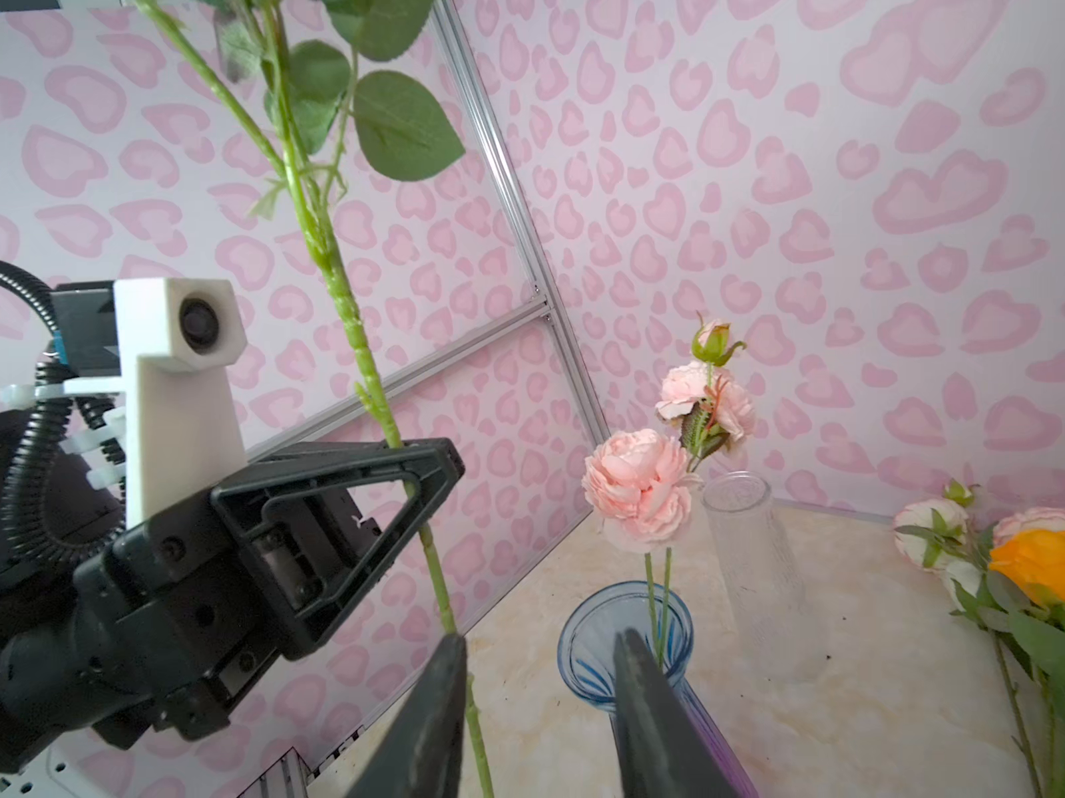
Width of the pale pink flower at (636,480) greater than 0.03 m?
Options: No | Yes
Yes
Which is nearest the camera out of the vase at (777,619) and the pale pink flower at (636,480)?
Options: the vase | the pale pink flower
the pale pink flower
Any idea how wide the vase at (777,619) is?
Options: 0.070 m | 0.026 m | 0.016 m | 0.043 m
0.070 m
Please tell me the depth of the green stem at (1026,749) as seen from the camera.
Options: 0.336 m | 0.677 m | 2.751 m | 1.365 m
0.336 m
